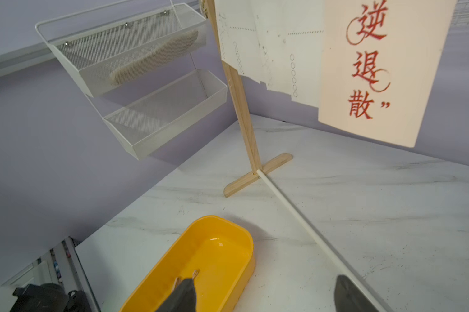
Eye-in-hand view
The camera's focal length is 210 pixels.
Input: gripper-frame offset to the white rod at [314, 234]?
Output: Right: 0.105m, down: 0.219m, forward: 0.270m.
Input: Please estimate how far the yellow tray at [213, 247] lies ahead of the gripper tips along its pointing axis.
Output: Approximately 0.282m.
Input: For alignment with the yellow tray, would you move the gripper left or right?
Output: Left.
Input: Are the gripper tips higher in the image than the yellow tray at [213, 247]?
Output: No.
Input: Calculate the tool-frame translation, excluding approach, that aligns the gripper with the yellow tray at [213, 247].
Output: Left: 0.113m, down: 0.269m.
